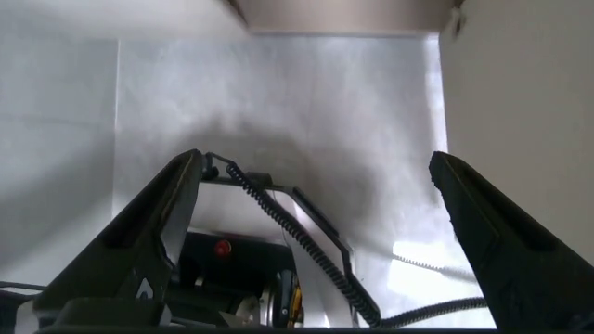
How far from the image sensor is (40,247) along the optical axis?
0.71m

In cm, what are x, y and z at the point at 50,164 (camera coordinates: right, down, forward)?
(-56.4, -0.1, 69.7)

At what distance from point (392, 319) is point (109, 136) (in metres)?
0.88

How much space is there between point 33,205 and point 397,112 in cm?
84.8

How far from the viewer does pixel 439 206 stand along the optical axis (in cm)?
70.6

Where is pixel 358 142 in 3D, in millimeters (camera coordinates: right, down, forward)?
(151, -55, 730)

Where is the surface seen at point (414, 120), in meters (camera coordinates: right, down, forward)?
(0.273, -0.104, 0.699)

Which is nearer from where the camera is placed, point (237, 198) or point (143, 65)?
point (237, 198)

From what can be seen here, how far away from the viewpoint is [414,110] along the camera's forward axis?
2.289 ft

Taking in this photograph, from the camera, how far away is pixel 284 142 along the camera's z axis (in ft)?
2.53

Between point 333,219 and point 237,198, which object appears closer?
point 237,198

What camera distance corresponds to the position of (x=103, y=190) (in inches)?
33.65

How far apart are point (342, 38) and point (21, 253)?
86.9cm

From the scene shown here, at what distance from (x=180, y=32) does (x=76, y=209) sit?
0.53 m

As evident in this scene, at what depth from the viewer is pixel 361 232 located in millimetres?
746

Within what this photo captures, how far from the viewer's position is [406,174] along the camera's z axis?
2.341ft

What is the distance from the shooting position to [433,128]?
2.267ft

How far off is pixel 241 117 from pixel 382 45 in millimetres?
382

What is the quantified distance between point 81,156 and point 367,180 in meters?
0.72

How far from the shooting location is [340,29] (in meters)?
0.60
